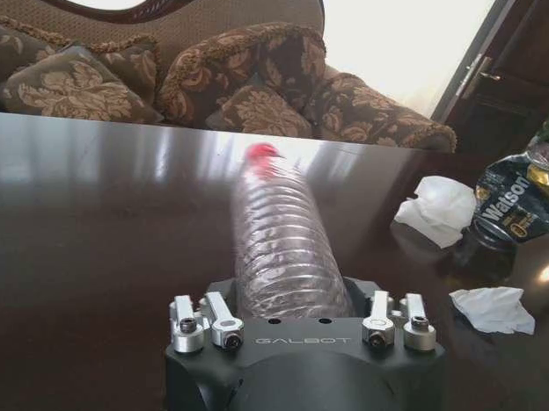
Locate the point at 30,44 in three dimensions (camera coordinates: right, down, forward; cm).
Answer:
(-75.4, -49.9, 107.0)

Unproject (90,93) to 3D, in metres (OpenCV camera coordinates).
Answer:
(-0.558, -0.340, 1.047)

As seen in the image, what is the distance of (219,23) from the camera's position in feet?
4.761

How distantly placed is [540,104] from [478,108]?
525 mm

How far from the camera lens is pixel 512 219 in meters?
0.413

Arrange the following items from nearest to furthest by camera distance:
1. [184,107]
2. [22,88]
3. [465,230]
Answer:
[465,230]
[22,88]
[184,107]

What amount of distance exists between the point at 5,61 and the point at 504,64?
226.4cm

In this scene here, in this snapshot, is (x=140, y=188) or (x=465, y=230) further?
(x=465, y=230)

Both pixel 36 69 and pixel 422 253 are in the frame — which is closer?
pixel 422 253

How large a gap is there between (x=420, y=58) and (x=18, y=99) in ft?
7.001

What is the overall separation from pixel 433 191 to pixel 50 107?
3.436ft

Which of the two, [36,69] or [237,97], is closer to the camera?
[36,69]

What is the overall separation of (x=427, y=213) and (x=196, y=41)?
134.6cm

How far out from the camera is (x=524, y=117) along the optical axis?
2.210 metres

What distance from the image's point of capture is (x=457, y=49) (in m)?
1.983

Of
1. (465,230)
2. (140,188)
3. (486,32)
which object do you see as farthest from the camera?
(486,32)

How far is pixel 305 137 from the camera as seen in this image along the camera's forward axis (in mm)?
1397

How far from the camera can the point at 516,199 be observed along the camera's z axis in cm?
41.7

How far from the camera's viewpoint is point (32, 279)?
20.7 centimetres

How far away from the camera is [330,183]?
1.424ft

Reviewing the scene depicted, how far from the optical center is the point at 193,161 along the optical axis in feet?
1.302

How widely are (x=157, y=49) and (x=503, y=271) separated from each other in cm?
131.4

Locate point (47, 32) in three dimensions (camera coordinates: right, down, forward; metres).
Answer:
(-0.734, -0.563, 1.122)
